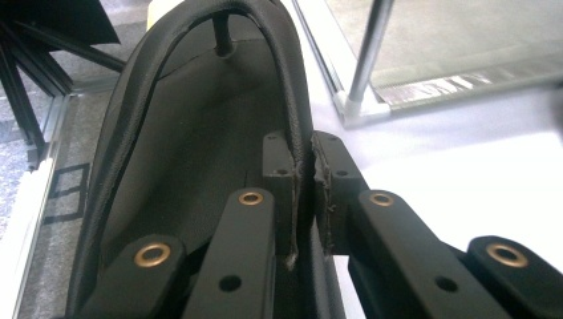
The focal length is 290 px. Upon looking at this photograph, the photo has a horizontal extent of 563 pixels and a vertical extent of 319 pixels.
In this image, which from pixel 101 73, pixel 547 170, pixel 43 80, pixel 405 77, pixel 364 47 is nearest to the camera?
pixel 364 47

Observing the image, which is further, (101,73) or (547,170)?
(101,73)

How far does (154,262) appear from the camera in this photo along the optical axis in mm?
58

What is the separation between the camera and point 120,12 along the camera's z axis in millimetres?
1186

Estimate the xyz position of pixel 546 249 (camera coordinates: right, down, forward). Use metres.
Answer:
(0.154, 0.052, 0.167)

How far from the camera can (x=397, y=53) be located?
0.249 meters

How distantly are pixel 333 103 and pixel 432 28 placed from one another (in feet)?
0.432

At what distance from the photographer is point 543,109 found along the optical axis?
21.6 cm

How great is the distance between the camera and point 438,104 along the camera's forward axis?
219mm

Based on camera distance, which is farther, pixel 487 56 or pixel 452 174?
pixel 487 56

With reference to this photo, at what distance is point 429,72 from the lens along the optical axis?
236 millimetres

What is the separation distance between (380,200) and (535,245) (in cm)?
15.7

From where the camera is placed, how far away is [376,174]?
194 mm

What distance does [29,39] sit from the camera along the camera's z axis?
0.864 metres

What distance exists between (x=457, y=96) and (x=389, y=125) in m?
0.060

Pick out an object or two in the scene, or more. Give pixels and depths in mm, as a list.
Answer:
- strap (298,125): 112 mm

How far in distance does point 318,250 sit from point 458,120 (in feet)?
0.591

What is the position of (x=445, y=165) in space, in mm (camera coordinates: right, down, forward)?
(112, 4, 196)
